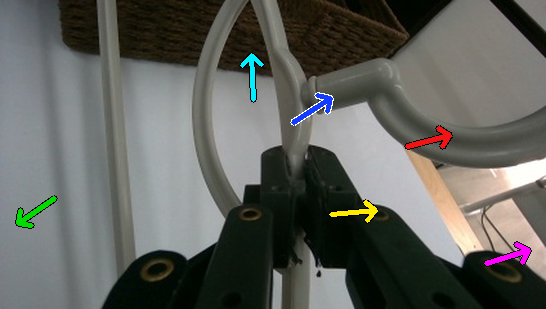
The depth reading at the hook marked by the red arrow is 3.3 inches.
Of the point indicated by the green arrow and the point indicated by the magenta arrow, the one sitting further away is the point indicated by the magenta arrow.
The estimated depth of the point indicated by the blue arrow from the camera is 3.6 inches.
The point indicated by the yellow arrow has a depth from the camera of 2.9 inches.
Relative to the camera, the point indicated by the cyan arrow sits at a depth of 12.9 inches.
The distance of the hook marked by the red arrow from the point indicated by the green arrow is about 9.7 inches.
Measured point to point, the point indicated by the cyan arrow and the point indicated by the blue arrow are 10.3 inches apart.
